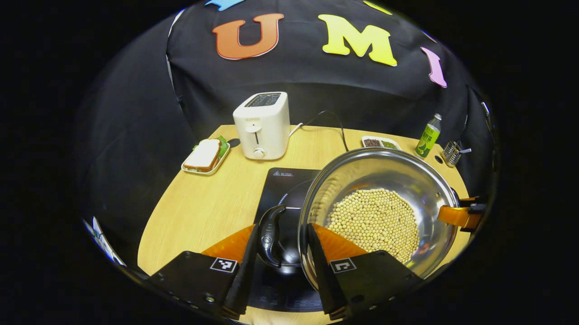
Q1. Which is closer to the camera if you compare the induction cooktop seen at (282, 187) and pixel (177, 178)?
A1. the induction cooktop seen at (282, 187)

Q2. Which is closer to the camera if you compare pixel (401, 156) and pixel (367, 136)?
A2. pixel (401, 156)

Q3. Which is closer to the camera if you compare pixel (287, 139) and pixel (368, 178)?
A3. pixel (368, 178)

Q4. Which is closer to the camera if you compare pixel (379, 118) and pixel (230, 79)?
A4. pixel (230, 79)

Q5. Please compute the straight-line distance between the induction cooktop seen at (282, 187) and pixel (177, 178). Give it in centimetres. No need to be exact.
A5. 31 centimeters

